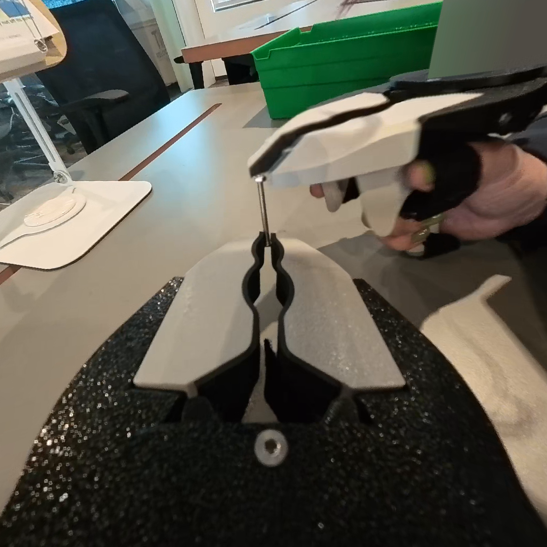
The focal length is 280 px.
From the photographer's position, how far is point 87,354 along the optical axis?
205 millimetres

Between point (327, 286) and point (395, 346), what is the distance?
0.089 ft

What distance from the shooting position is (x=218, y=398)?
7.1 cm

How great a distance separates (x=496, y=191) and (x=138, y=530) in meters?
0.196

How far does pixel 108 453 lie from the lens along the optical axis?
5.3cm

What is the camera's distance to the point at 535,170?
0.152 meters

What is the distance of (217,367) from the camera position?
0.225 feet

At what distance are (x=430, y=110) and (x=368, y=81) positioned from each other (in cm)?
34.6

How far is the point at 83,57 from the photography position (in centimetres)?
91.5

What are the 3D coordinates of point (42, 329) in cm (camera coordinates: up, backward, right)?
(-4.4, -22.8, -18.9)

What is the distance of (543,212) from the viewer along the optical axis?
0.173m

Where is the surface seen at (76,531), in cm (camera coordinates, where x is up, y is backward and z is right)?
(-3.7, -4.3, -2.9)

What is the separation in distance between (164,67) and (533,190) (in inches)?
182.14

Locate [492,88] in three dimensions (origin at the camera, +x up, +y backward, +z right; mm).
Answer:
(81, -117, 94)

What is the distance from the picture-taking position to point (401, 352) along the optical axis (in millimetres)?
74

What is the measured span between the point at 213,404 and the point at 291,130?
4.39 inches

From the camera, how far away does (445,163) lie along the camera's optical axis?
0.402 feet

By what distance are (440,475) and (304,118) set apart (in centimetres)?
13.8
